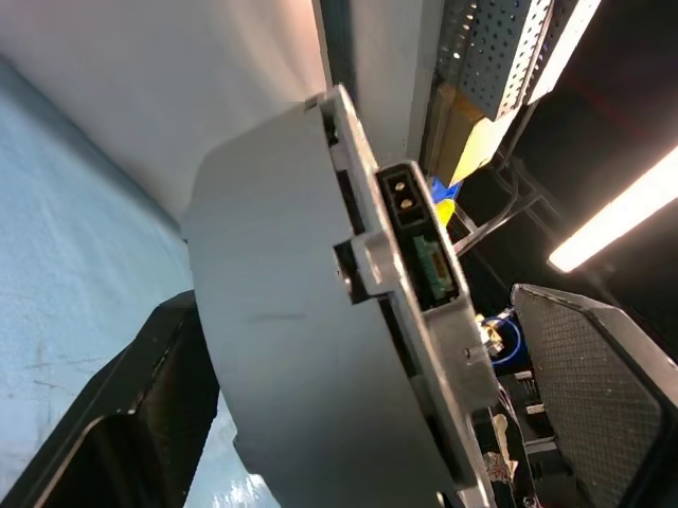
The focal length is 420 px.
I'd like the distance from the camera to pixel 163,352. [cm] 6.9 cm from the camera.
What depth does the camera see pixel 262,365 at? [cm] 6.5 cm.
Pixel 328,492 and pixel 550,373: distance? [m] Looks like 0.051 m.
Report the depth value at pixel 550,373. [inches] Estimated at 3.4 in.
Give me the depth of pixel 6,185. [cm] It's about 34.2 cm away.
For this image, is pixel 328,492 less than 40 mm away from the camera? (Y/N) N
